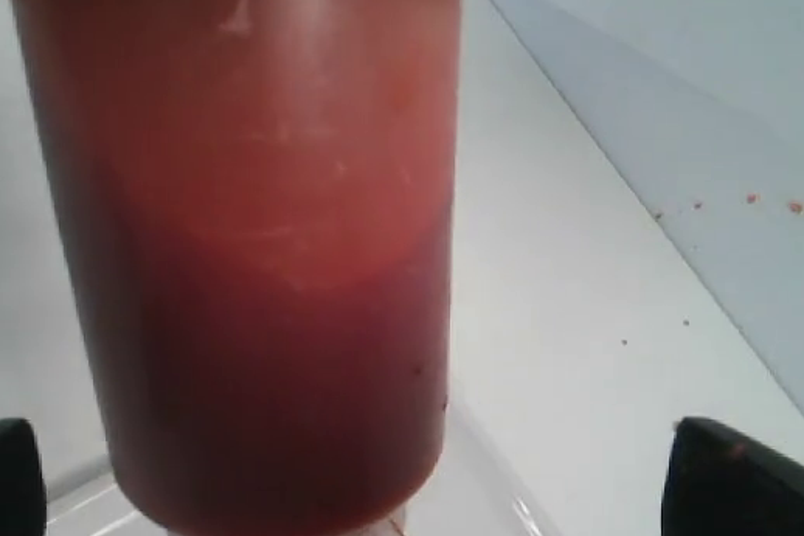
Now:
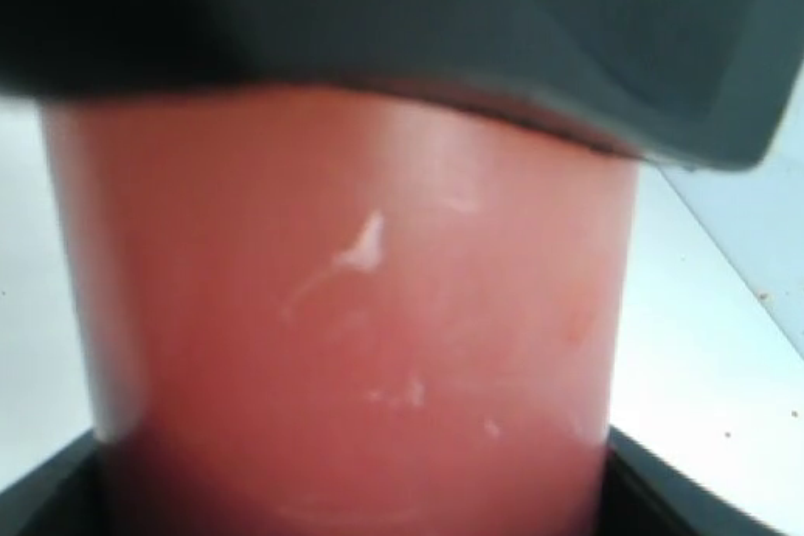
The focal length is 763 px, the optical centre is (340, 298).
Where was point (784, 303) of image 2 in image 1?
[676, 220]
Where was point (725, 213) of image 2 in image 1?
[624, 137]
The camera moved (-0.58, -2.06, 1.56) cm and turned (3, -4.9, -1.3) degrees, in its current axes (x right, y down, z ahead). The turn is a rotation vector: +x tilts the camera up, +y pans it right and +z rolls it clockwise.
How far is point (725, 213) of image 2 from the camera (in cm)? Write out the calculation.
Match in image 1: (624, 137)
Lens distortion: small
Without the rotation = (624, 137) rotated by (-3, 4.9, 1.3) degrees = (701, 181)
Parallax in y = 181 − 213 = -32 px
Pixels from centre = 181 − 298 = -117 px
Depth = (focal length × move down − pixels from centre × move ahead) ÷ parallax = (763 × (-2.06) − (-117) × 1.56) ÷ (-32) = (-1571.78 − (-182.52)) ÷ (-32) = -1389.26 ÷ (-32) = 43.4 cm
